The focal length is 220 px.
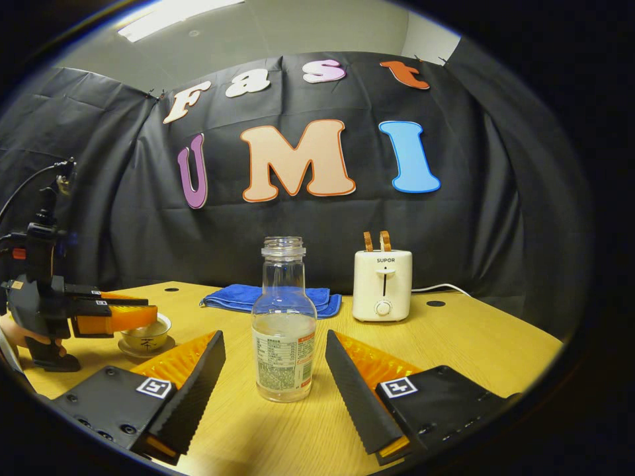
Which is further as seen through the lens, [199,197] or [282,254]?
[199,197]

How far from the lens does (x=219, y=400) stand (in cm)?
15.1

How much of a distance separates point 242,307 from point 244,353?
23.1cm

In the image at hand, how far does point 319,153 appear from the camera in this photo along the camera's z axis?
654 mm

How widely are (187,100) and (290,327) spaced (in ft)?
4.72

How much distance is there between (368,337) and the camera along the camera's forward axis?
349mm

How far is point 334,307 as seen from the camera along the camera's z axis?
50.4 cm

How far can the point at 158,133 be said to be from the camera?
0.79 meters

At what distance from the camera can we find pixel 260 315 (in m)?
0.17

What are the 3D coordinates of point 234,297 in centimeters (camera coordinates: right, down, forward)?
(-23.0, 19.4, 54.3)

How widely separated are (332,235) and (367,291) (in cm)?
28.0

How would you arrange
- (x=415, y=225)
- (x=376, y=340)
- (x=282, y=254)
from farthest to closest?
(x=415, y=225), (x=376, y=340), (x=282, y=254)

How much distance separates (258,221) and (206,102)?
2.755 ft

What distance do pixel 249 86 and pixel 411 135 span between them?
2.540 ft

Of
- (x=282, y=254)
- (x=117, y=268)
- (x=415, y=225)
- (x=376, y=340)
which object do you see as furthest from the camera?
(x=117, y=268)

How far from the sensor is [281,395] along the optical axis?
6.33 inches

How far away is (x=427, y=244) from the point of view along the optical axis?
0.60m

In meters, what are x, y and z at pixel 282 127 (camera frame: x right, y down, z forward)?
(-0.109, -0.468, 0.680)

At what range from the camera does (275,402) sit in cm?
16.3

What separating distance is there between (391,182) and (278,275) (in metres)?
0.57

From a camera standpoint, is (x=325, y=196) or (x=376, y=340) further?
(x=325, y=196)

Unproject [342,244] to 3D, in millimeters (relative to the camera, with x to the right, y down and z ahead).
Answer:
(78, 24, 653)

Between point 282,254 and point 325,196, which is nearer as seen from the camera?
point 282,254
